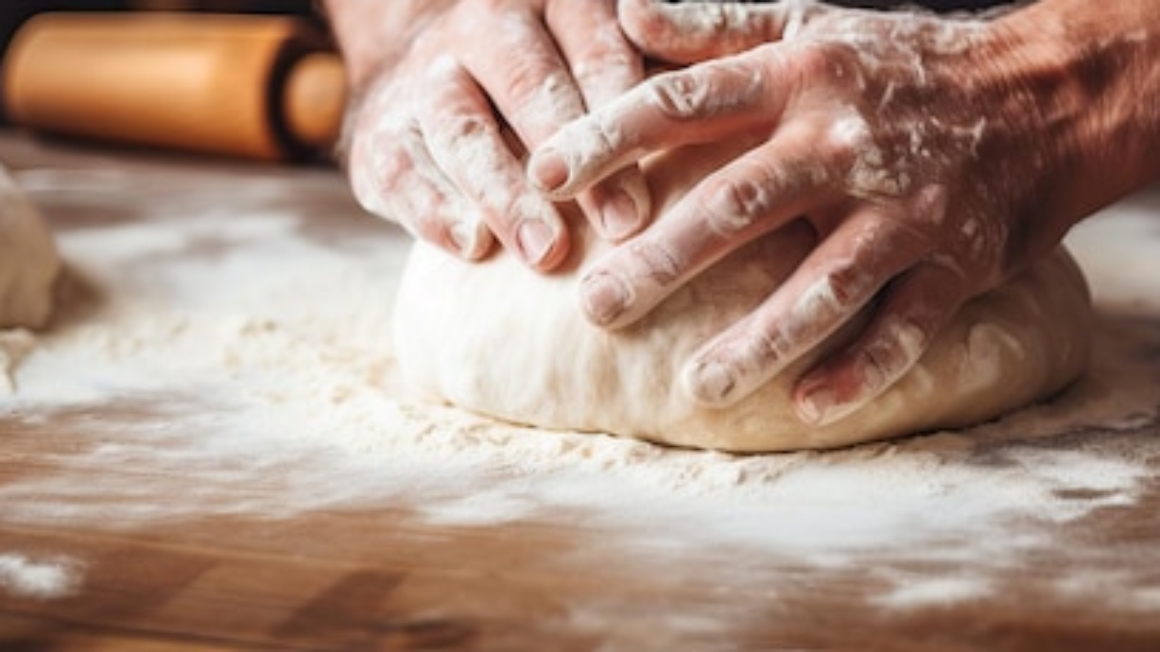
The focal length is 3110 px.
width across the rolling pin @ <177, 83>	0.2ft.
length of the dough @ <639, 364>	0.8ft.
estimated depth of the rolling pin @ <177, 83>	5.0ft.
